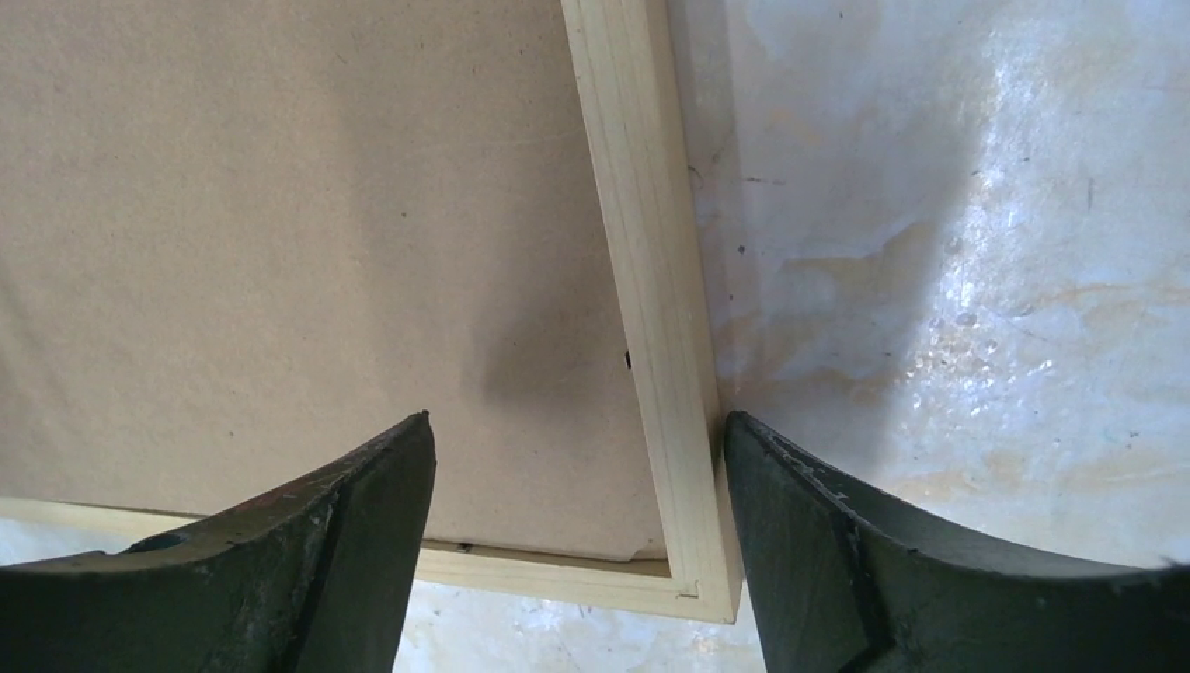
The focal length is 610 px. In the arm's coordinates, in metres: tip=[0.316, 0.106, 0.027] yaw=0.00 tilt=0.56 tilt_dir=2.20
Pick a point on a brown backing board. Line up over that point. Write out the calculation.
Brown backing board: at (303, 244)
Where the gripper would land: (588, 411)
Offset right in the image ≈ -0.082 m
Offset up in the image ≈ 0.035 m
Image right, in the arm's axes = (cos(yaw), sin(yaw)) = (cos(0.00), sin(0.00)) = (1.000, 0.000)
Image up, in the arm's axes = (-sin(yaw), cos(yaw)) = (0.000, 1.000)
Move = offset right × image right + offset up × image up = -0.082 × (1.000, 0.000) + 0.035 × (0.000, 1.000) = (-0.082, 0.035) m
New position = tip + move = (0.316, 0.106) + (-0.082, 0.035) = (0.234, 0.141) m
Length of the move = √((-0.082)² + 0.035²) = 0.089 m
Lined up to begin with (within 0.02 m)? 0.089 ≥ 0.02, so no
